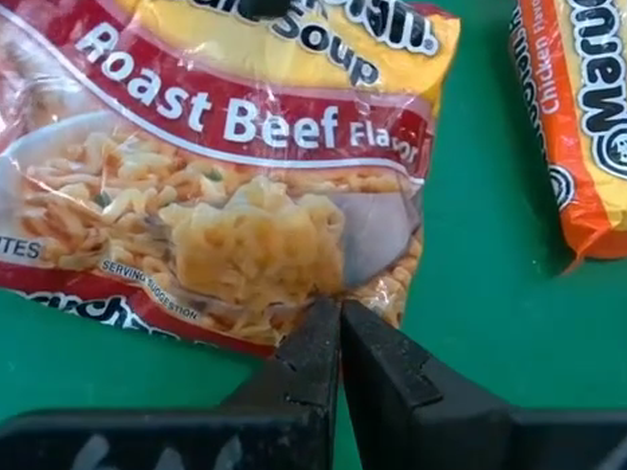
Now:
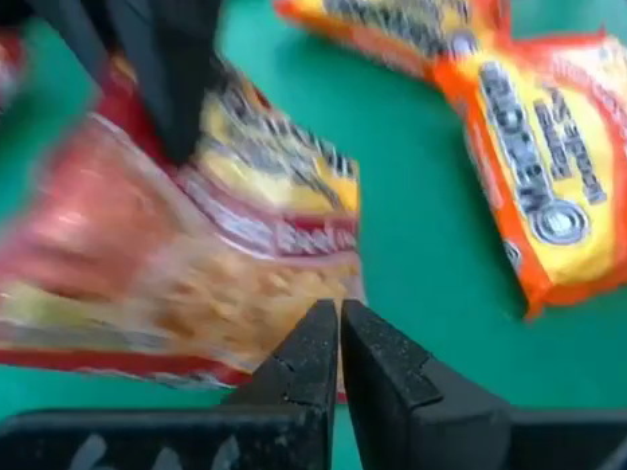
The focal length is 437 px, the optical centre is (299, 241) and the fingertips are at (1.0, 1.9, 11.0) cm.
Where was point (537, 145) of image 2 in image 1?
[622, 32]
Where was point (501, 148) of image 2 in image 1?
[570, 27]
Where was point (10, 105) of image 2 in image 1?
out of view
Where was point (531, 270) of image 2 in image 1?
[583, 208]
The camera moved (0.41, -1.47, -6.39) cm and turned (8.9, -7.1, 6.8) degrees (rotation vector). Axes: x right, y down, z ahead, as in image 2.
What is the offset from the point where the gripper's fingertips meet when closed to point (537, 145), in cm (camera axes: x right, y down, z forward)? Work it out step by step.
In image 1: (622, 32)
Lens distortion: small
Without the rotation = (622, 32) rotated by (-8.9, 7.1, -6.8) degrees = (662, 54)
Parallax in x = 662 - 537 = 125 px
Pixels from centre = 662 - 299 = 363 px
Depth = (focal length * move right - pixels from centre * move ahead) / parallax = (437 * 0.41 - 363 * (-6.39)) / 125 = (179.17 - (-2319.57)) / 125 = 2498.74 / 125 = 20.0 cm
Right of the camera ~ 11.0 cm
Down from the camera ~ -4.5 cm
From the fingertips = (right, down, depth) - fingertips = (11.0, -4.5, 20.0) - (1.0, 1.9, 11.0) = (10.0, -6.4, 9.0) cm
Between the fingers? no
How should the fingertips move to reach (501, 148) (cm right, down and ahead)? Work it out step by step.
In image 1: (570, 27)
Lens distortion: small
Without the rotation = (570, 27) rotated by (-8.9, 7.1, -6.8) degrees = (604, 59)
Parallax in x = 604 - 501 = 103 px
Pixels from centre = 604 - 299 = 305 px
Depth = (focal length * move right - pixels from centre * move ahead) / parallax = (437 * 0.41 - 305 * (-6.39)) / 103 = (179.17 - (-1948.95)) / 103 = 2128.12 / 103 = 20.7 cm
Right of the camera ~ 9.7 cm
Down from the camera ~ -4.5 cm
From the fingertips = (right, down, depth) - fingertips = (9.7, -4.5, 20.7) - (1.0, 1.9, 11.0) = (8.7, -6.4, 9.7) cm
Between the fingers? no
